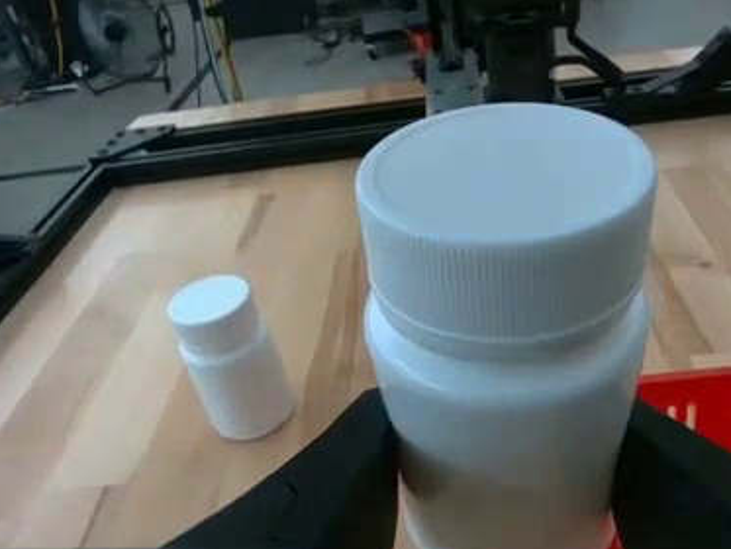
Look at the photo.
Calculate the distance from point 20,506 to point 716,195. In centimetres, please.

About 43.1 centimetres

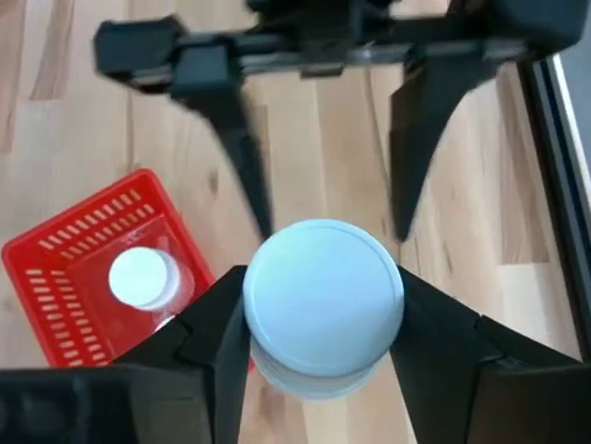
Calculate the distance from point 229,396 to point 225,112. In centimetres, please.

About 11.3 centimetres

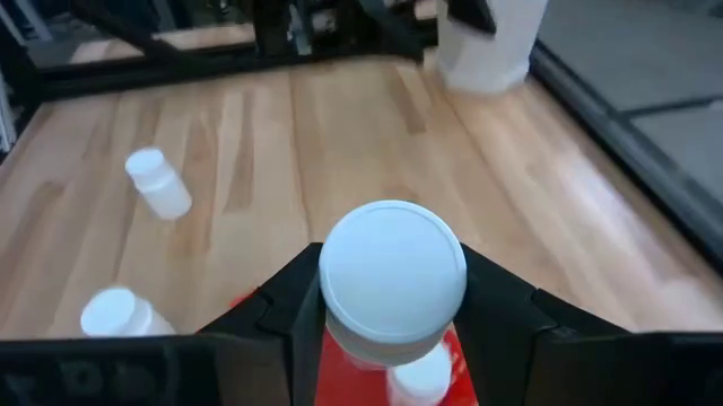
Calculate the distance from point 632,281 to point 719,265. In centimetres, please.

About 7.4 centimetres

